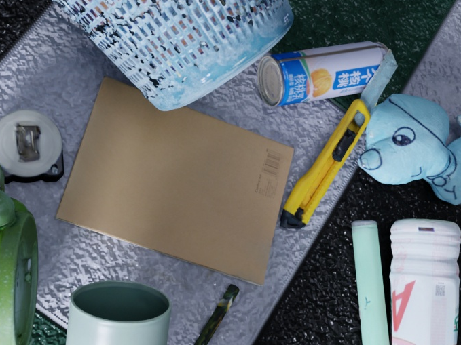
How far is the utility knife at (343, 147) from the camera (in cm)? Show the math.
Edge pixels: (392, 53), (285, 228)
True span across the line of sight ~ 20.9 cm
Apparent span = sqrt((392 - 285)**2 + (228 - 53)**2) = 205 px
Focal length ~ 620 px
Depth = focal length * true span / apparent span = 620 * 20.9 / 205 = 63.2 cm
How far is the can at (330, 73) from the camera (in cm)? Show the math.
Edge pixels: (257, 81), (381, 63)
True span across the line of sight ~ 13.1 cm
Apparent span = sqrt((381 - 257)**2 + (81 - 63)**2) = 125 px
Depth = focal length * true span / apparent span = 620 * 13.1 / 125 = 65.0 cm
